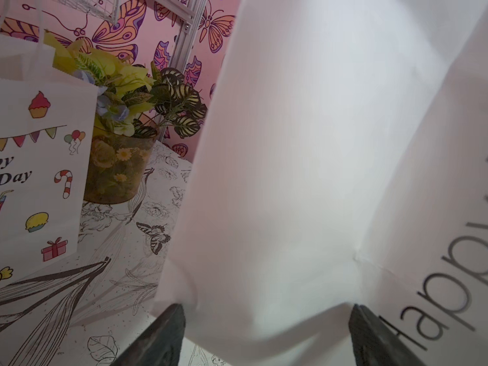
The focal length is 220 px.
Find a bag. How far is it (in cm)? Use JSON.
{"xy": [30, 107], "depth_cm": 21.5}
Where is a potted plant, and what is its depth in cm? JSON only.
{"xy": [126, 131], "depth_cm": 43.9}
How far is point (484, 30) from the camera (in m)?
0.065
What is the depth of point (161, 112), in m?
0.518
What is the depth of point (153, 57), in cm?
64.0
